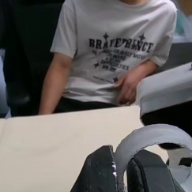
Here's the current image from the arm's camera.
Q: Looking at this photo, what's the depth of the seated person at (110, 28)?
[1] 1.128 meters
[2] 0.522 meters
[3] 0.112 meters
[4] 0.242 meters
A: 1
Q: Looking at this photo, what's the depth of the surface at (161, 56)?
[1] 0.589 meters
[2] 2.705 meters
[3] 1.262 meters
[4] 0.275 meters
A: 3
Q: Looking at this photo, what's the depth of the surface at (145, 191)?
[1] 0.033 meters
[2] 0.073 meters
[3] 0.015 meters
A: 2
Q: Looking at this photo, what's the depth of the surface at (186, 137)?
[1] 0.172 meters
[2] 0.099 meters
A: 2
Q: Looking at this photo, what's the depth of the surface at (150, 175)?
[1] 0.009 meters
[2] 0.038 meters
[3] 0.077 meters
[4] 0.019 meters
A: 3
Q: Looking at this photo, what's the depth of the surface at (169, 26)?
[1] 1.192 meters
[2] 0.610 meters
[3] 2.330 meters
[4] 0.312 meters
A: 1
